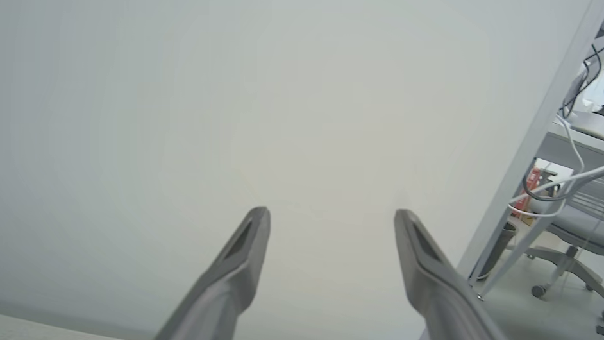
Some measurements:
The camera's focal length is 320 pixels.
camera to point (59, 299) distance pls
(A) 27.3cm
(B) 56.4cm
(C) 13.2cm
B
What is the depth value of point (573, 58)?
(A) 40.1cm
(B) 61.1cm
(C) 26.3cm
A
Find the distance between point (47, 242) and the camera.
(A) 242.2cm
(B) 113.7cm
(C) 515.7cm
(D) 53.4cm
D
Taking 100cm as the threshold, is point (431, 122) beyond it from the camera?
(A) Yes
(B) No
B
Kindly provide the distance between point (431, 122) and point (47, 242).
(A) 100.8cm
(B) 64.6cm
B
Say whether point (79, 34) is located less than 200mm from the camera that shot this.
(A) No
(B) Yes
A
